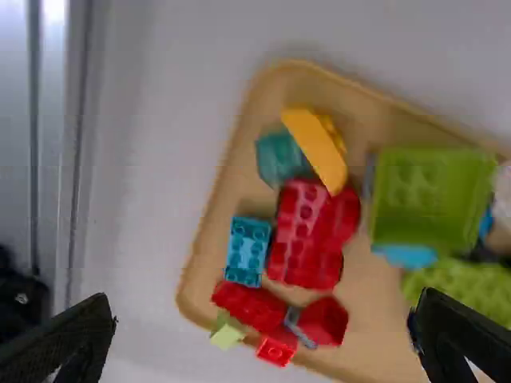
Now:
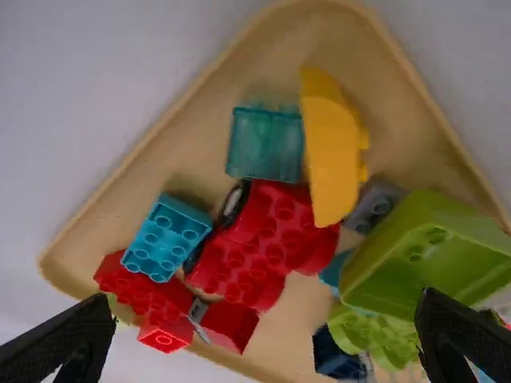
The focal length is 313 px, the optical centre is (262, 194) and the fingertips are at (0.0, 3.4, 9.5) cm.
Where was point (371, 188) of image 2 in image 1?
[367, 162]
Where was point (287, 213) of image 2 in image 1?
[313, 195]
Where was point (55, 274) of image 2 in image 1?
[190, 311]
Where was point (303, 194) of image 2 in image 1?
[318, 180]
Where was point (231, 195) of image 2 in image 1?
[276, 200]
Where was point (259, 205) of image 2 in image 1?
[292, 196]
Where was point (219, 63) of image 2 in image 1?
[237, 122]
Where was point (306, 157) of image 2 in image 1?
[304, 154]
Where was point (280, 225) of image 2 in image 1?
[312, 205]
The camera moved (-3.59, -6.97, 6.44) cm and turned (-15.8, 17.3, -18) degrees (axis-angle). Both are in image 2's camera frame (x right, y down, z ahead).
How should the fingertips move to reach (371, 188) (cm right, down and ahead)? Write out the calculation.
In image 1: (367, 162)
Lens distortion: small
With the camera's turn undone = (367, 162) rotated by (15.8, -17.3, 18) degrees = (291, 96)
Disparity in y = 96 - 188 = -92 px
Pixels from centre = 96 - 194 = -98 px
Depth = (focal length * move down - pixels from centre * move ahead) / disparity = (313 * (-6.97) - (-98) * 6.44) / (-92) = (-2181.61 - (-631.12)) / (-92) = -1550.49 / (-92) = 16.9 cm
Right of the camera = (x - centre x) * depth / focal length = (371 - 262) * 16.9 / 313 = 5.9 cm
Down from the camera = (y - centre y) * depth / focal length = (188 - 194) * 16.9 / 313 = -0.3 cm
From the fingertips = (right, down, depth) - fingertips = (5.9, -0.3, 16.9) - (0.0, 3.4, 9.5) = (5.9, -3.7, 7.4) cm
If I closed now, would that point be between the fingertips? no
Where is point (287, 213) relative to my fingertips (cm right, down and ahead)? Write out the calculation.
In image 1: (313, 195)
Lens distortion: small
With the camera's turn undone = (313, 195) rotated by (15.8, -17.3, 18) degrees = (230, 109)
Disparity in y = 109 - 213 = -104 px
Pixels from centre = 109 - 194 = -85 px
Depth = (focal length * move down - pixels from centre * move ahead) / disparity = (313 * (-6.97) - (-85) * 6.44) / (-104) = (-2181.61 - (-547.4)) / (-104) = -1634.21 / (-104) = 15.7 cm
Right of the camera = (x - centre x) * depth / focal length = (287 - 262) * 15.7 / 313 = 1.3 cm
Down from the camera = (y - centre y) * depth / focal length = (213 - 194) * 15.7 / 313 = 1.0 cm
From the fingertips = (right, down, depth) - fingertips = (1.3, 1.0, 15.7) - (0.0, 3.4, 9.5) = (1.3, -2.4, 6.2) cm
If I closed now, would that point be between the fingertips? no
